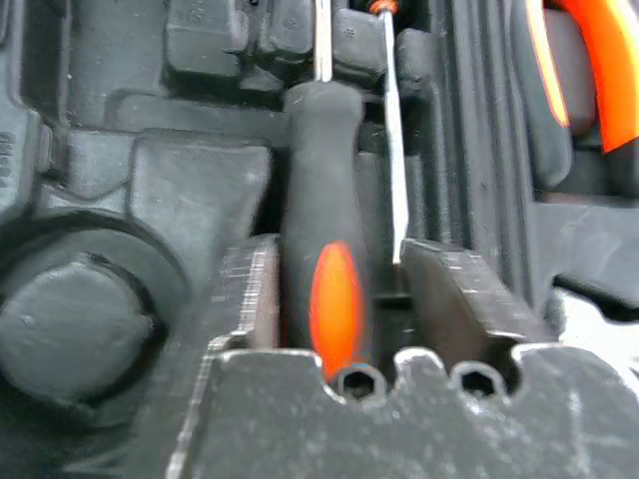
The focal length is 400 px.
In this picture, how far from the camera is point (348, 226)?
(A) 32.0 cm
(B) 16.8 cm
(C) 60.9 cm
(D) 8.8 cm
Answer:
(D) 8.8 cm
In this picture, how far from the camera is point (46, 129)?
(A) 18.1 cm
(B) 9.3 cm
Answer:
(B) 9.3 cm
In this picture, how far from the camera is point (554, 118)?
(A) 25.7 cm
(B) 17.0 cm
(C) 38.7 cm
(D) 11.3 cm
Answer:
(D) 11.3 cm
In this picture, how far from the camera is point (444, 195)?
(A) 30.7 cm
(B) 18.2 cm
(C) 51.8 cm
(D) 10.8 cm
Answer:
(D) 10.8 cm
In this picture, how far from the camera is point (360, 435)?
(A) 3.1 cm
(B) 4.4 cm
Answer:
(B) 4.4 cm
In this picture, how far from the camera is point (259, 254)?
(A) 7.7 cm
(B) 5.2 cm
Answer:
(A) 7.7 cm
